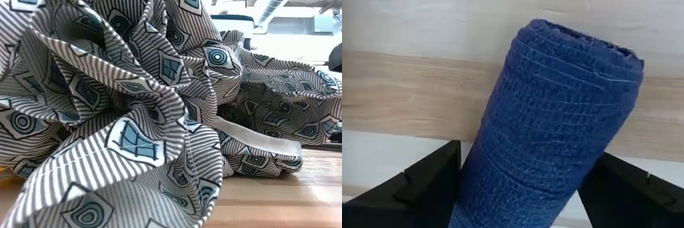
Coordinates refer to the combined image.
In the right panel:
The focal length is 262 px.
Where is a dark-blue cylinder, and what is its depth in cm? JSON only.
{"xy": [547, 128], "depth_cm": 7.4}
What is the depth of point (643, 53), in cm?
8.9
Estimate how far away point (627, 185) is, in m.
0.07
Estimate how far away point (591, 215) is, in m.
0.09
